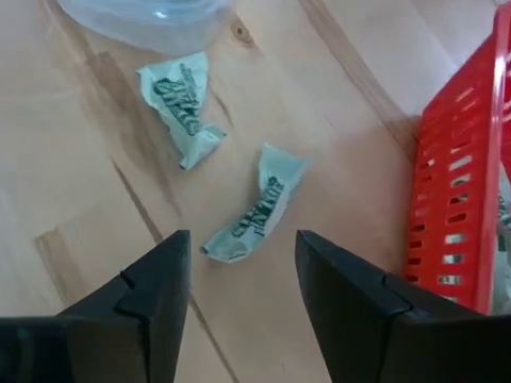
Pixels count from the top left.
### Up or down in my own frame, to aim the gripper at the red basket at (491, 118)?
In the tool frame, pointing straight at the red basket at (491, 118) requires the gripper to move up.

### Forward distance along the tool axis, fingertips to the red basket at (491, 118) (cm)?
In the pointing direction, the distance still to close between the jaws and the red basket at (491, 118) is 1.4 cm.

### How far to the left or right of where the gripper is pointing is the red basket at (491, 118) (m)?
Taken left-right from the claw, the red basket at (491, 118) is located 0.076 m to the right.

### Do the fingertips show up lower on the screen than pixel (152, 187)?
Yes.

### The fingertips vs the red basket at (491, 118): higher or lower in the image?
The fingertips are lower in the image.

